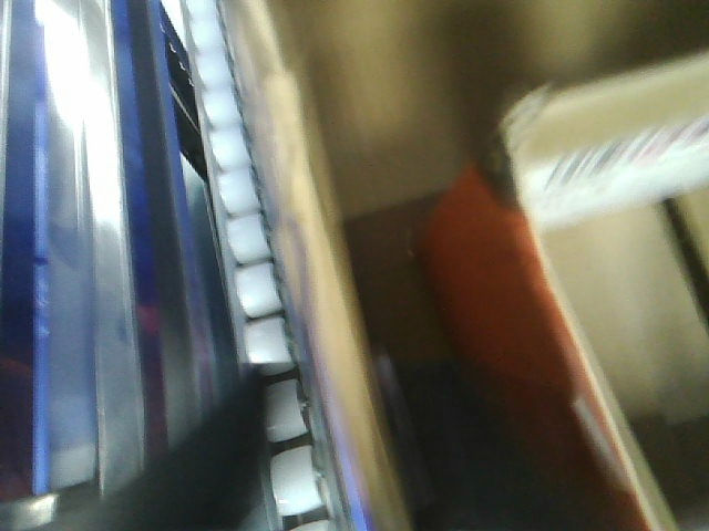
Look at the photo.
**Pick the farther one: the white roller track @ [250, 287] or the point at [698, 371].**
The white roller track @ [250, 287]

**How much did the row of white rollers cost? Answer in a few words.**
Can't tell from the photo.

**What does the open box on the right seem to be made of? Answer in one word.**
Cardboard

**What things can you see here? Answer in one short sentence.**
I can see a row of white rollers, shiny metal and blue strips, cardboard boxes, an orange-red object and a blurry dark shape at the bottom.

